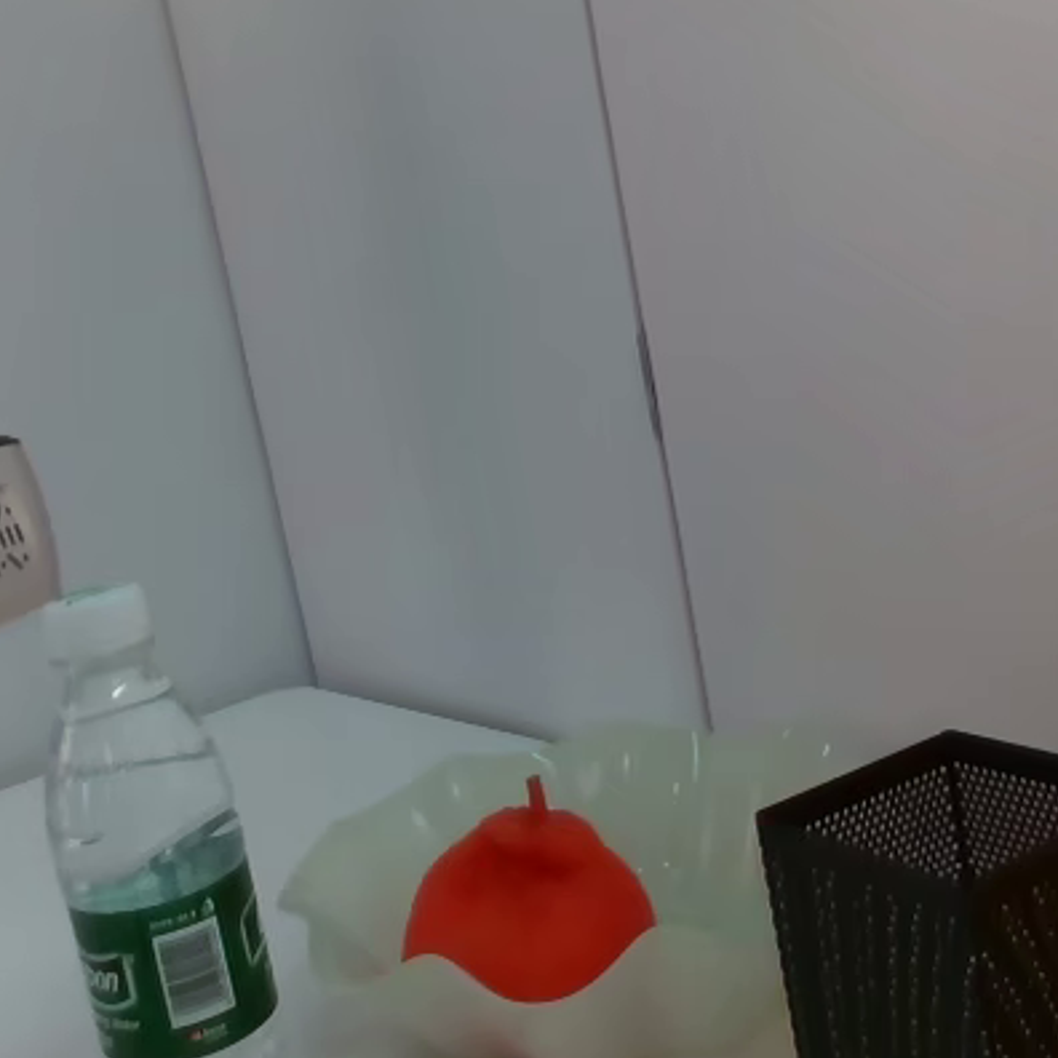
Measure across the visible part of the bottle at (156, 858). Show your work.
True size ≈ 6.0 cm
Opposite edges: (60, 880), (245, 838)
Apparent size = √((245 − 60)² + (880 − 838)²) = 190 px
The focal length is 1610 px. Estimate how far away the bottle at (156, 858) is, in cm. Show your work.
Distance from the camera = focal length × true size ÷ apparent size = 1610 × 6.0 ÷ 190 = 50.8 cm
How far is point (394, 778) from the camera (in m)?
0.85
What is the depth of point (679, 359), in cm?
70.3
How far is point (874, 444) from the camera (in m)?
0.62
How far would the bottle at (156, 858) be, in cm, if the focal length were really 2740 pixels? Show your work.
Distance from the camera = focal length × true size ÷ apparent size = 2740 × 6.0 ÷ 190 = 86.5 cm
